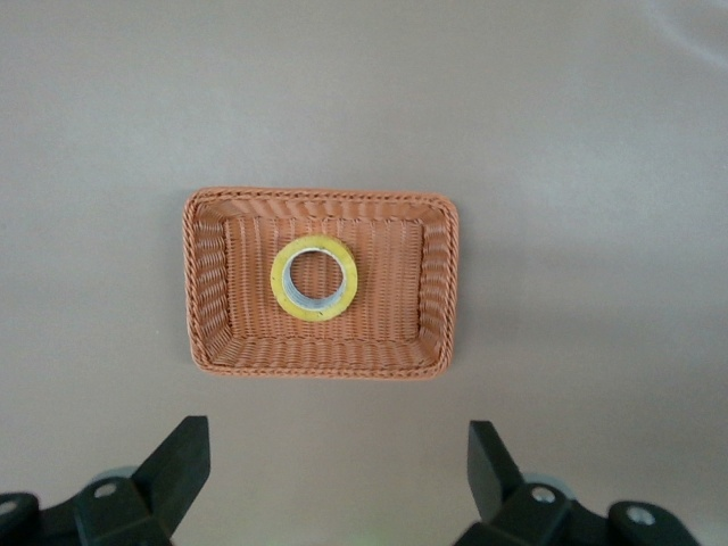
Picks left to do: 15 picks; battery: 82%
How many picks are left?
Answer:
There are 15 picks left to do.
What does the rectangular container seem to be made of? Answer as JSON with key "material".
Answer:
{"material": "wicker"}
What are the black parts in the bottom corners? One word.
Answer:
Gripper
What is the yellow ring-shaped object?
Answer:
It is a roll of tape.
What distance is the point at (479,256) from the camera at, in m?
Answer:
0.627 metres
